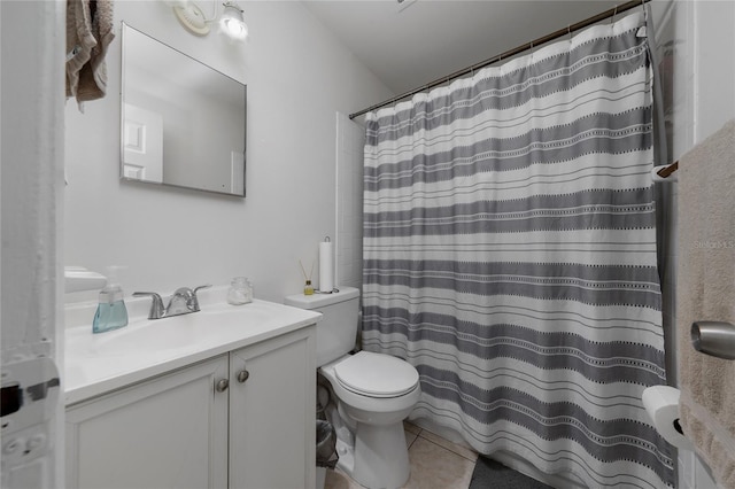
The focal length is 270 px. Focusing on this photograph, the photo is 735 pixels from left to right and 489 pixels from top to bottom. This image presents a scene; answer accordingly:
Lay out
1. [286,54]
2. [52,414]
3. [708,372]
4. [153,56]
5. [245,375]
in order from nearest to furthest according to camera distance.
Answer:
[52,414]
[708,372]
[245,375]
[153,56]
[286,54]

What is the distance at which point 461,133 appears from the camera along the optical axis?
1423 mm

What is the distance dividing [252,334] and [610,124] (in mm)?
1475

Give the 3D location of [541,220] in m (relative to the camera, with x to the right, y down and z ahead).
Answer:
(0.76, -0.10, 1.19)

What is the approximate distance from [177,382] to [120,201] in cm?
66

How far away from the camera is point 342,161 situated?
1.79m

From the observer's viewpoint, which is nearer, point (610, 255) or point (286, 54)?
point (610, 255)

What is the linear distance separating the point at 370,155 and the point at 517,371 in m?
1.44

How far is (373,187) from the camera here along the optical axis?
1.77 m

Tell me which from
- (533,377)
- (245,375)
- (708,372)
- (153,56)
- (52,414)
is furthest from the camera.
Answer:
(533,377)

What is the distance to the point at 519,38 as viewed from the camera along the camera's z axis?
5.46ft

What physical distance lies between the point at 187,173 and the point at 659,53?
186 cm

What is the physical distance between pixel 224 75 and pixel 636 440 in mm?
2157

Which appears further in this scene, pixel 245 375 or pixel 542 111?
pixel 542 111

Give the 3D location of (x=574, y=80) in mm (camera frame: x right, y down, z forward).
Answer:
(848, -669, 1120)

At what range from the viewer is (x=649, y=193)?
38.5 inches

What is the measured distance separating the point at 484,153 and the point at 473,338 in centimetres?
91

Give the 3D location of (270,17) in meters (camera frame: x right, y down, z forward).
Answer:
(-0.48, -1.12, 1.35)

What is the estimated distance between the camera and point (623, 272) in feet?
3.35

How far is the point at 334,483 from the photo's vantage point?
48.3 inches

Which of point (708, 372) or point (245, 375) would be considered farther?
point (245, 375)

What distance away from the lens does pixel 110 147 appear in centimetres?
90

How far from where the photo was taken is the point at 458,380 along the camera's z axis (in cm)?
141
